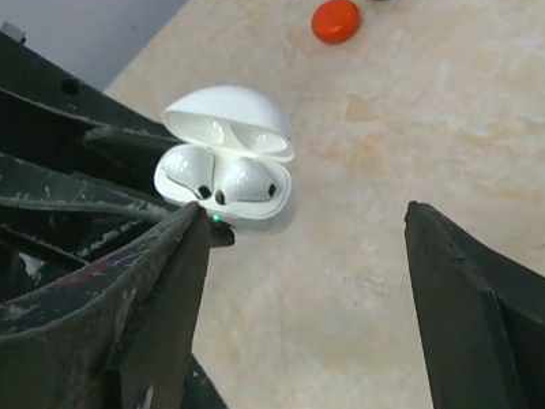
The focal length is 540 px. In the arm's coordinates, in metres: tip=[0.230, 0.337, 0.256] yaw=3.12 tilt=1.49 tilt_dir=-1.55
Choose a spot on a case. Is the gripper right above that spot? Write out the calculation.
Case: pixel (254, 210)
Spot straight below the gripper: (476, 375)
Gap right in the picture: about -0.022 m
Gap up in the picture: about 0.008 m
Picture right, in the arm's axes = (cos(yaw), sin(yaw)) = (cos(3.12), sin(3.12)) = (-1.000, 0.022)
Picture up, in the arm's axes = (-sin(yaw), cos(yaw)) = (-0.022, -1.000)
Move = gap right * picture right + gap up * picture up = -0.022 * (-1.000, 0.022) + 0.008 * (-0.022, -1.000) = (0.022, -0.008) m
Goal = tip + move = (0.230, 0.337) + (0.022, -0.008) = (0.252, 0.329) m
Length of the move = sqrt(0.022^2 + (-0.008)^2) = 0.023 m
Lined up (within 0.02 m)? 0.023 >= 0.02, so no
